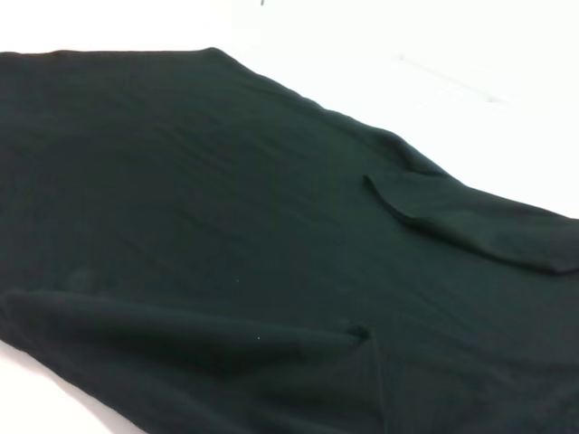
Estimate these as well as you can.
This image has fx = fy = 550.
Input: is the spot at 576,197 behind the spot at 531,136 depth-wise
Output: no
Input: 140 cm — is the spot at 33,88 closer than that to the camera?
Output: yes
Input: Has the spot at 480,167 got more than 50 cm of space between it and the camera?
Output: yes
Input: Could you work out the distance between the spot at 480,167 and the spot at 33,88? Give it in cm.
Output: 51.8 cm
